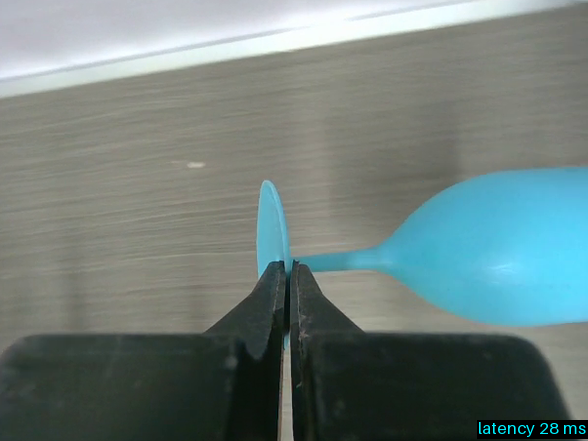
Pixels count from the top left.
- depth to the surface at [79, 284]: 423 mm
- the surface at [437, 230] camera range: 162 mm
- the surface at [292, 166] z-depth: 386 mm
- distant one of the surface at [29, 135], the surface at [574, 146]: The surface at [29, 135]
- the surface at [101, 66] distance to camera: 429 mm
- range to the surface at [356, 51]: 380 mm
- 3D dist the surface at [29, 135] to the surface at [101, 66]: 116 mm
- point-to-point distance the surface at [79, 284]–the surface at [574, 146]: 518 mm
